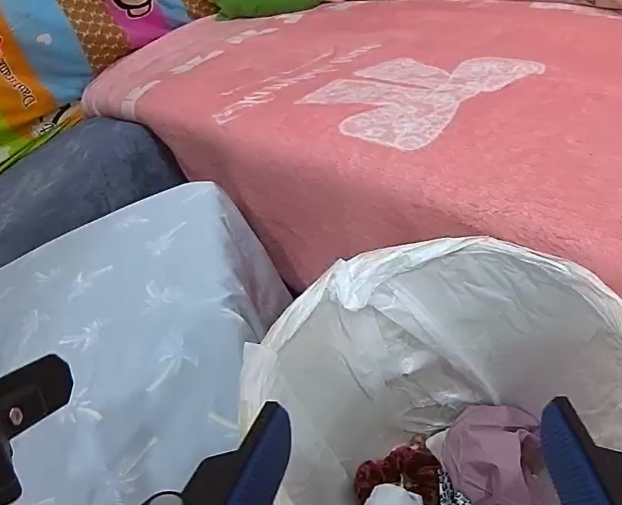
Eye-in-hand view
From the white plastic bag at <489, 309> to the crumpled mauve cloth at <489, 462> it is 0.123 meters.
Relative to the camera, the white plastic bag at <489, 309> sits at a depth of 0.359 meters.
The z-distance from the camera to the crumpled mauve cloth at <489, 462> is 0.321 meters.
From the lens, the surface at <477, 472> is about 0.335 meters away.
